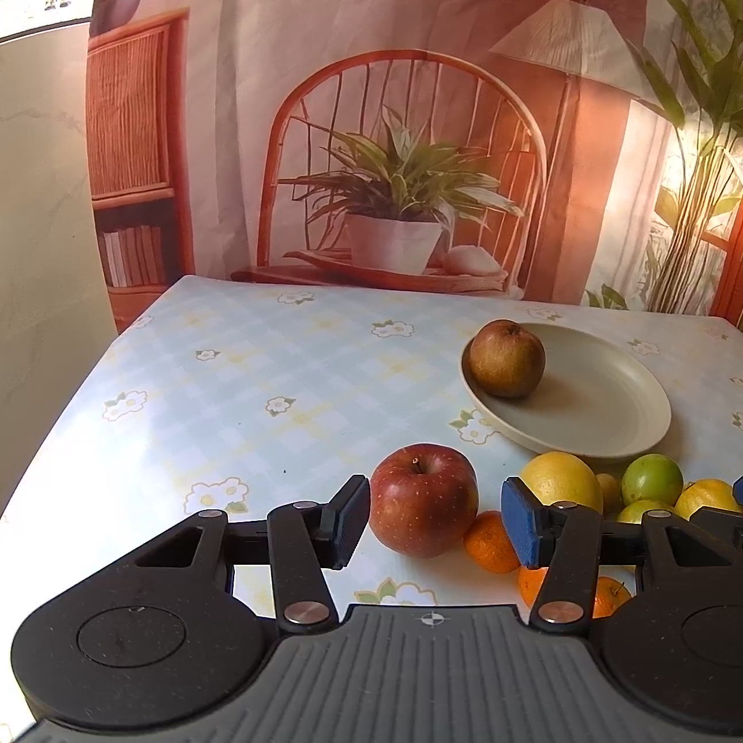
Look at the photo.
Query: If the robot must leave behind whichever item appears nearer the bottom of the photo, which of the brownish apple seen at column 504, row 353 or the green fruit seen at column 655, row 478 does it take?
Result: the brownish apple
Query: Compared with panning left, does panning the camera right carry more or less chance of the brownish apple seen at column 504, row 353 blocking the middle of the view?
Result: more
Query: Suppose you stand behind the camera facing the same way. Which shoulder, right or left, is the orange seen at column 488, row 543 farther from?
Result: left
